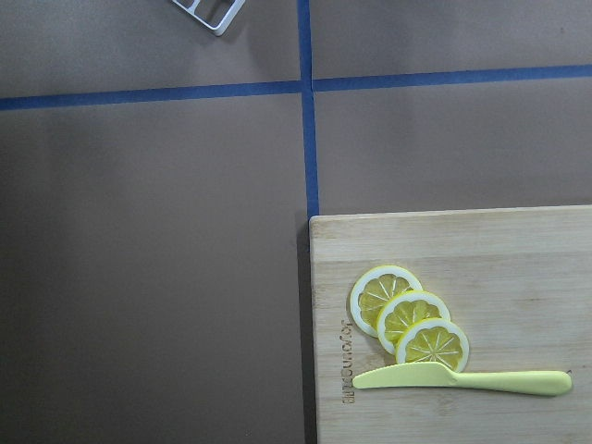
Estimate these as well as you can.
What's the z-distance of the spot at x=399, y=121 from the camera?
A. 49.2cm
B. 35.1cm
B

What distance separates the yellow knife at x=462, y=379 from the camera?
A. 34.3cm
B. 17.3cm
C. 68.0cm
A

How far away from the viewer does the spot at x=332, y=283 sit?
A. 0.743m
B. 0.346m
B

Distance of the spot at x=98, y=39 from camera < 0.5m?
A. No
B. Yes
B

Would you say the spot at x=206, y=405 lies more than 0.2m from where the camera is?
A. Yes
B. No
A

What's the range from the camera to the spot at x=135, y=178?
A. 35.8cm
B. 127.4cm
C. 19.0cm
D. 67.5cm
A

